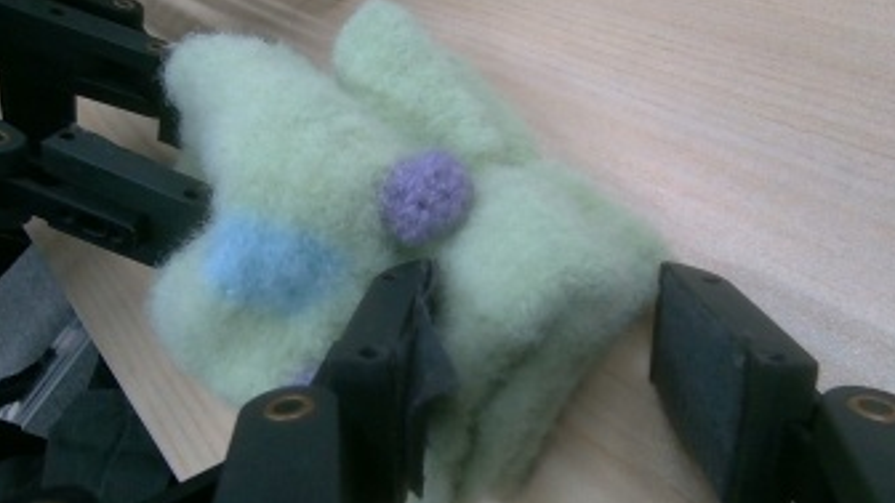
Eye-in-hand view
Judging by the image, how wide do you think the purple bobble at <427, 184> is (m)? Leave out the unit. Answer: 0.016
What is the distance between the camera and the purple bobble at <427, 184> (m)? Leave out the unit. Answer: 0.095
